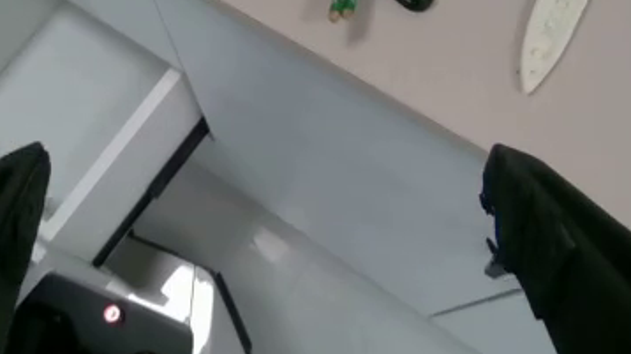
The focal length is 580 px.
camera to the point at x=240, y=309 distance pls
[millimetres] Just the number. 985
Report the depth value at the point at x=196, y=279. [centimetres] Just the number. 83.5
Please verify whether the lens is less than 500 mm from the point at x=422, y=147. yes
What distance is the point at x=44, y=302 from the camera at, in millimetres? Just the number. 817
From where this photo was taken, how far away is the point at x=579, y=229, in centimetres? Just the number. 10.0
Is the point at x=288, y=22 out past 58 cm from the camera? no
